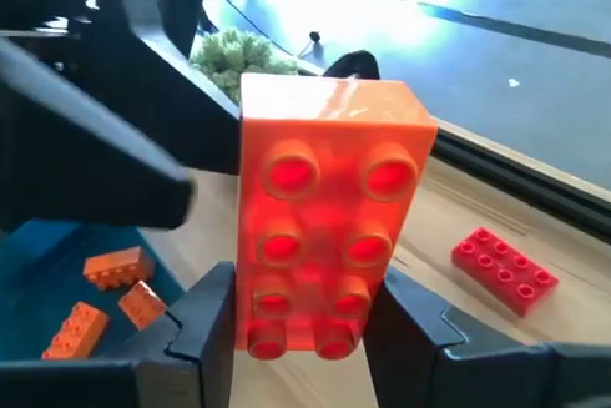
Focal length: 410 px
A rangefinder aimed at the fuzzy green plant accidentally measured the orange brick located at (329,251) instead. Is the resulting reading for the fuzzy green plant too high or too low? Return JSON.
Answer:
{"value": "too low"}
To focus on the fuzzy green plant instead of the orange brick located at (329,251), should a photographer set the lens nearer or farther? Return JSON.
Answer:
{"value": "farther"}
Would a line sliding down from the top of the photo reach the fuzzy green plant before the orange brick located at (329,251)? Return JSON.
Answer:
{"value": "yes"}
